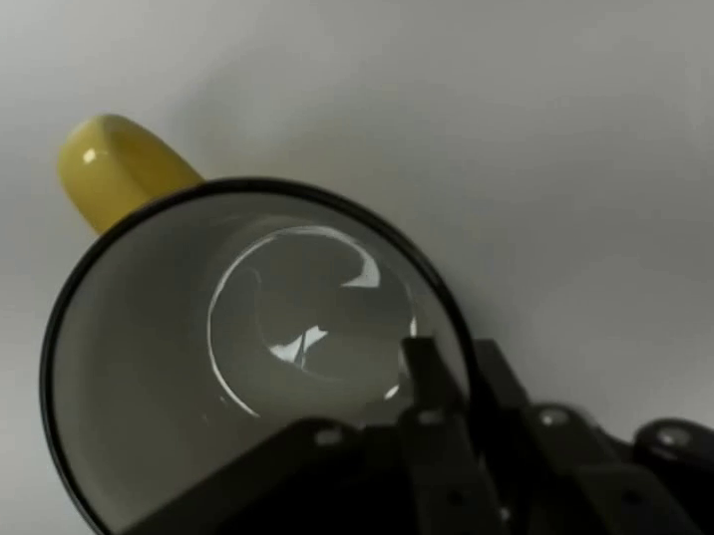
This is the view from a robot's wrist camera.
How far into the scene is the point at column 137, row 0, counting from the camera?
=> 240 mm
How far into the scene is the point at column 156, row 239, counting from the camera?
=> 181 mm
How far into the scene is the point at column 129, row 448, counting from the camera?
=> 183 mm
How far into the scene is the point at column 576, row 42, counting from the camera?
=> 232 mm
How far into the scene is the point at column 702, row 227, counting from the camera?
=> 231 mm
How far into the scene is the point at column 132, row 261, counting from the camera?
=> 180 mm
